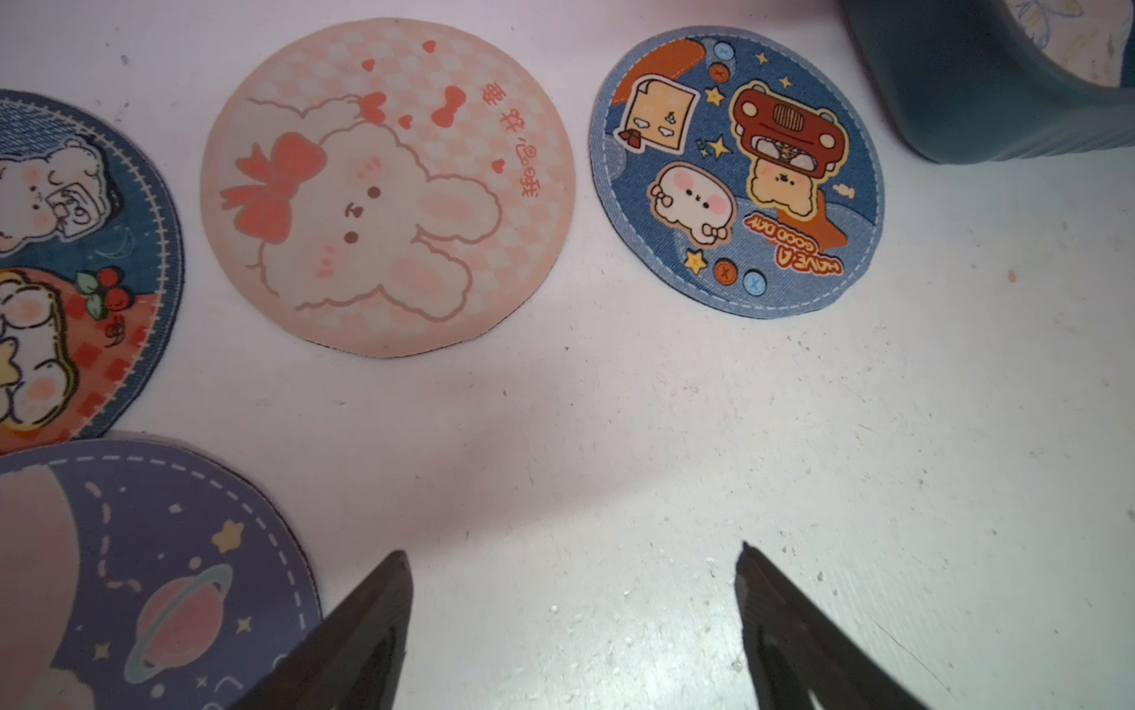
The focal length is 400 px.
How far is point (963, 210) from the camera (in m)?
0.25
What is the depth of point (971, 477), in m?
0.21
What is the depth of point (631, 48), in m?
0.25
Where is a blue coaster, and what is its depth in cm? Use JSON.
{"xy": [739, 178], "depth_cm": 23.2}
